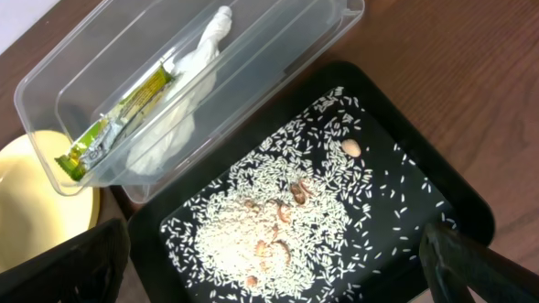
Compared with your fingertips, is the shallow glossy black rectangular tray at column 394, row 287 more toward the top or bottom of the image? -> Bottom
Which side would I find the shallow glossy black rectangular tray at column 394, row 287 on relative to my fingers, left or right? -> Right
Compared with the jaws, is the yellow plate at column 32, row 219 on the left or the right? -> Left
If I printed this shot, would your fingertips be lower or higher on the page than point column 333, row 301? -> Higher
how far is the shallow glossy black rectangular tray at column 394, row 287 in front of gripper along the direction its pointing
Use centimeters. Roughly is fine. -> 10 centimeters
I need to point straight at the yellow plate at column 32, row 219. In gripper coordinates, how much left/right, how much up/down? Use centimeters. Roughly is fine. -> Left: 29 centimeters, down: 17 centimeters
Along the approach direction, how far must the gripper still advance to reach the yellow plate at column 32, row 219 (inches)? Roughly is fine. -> 8 inches
